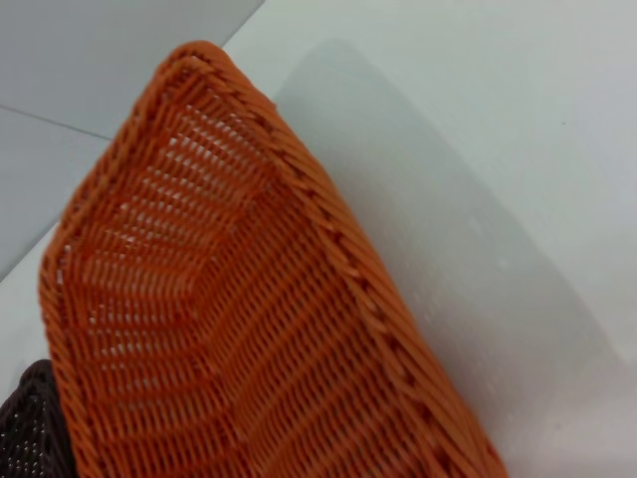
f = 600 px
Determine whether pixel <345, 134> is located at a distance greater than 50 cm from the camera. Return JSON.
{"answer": false}
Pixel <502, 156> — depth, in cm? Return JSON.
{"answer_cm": 28.5}
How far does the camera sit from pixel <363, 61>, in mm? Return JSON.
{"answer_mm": 365}
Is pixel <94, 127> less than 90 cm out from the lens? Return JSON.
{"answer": true}
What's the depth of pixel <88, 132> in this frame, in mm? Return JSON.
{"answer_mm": 492}
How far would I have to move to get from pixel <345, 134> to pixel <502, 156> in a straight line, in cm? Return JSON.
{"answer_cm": 10.7}
